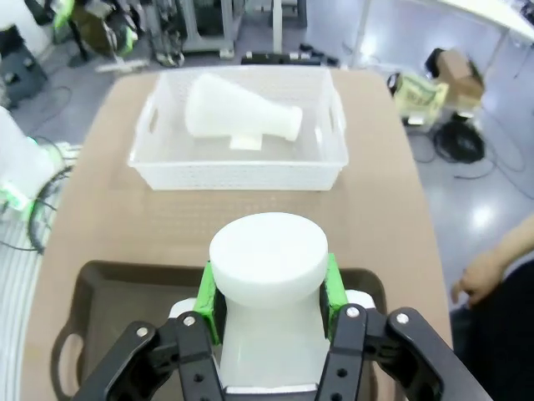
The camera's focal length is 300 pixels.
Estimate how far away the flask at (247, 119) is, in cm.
44.6
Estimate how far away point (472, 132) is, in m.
1.623
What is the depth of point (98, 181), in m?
0.446
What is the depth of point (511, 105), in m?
1.887
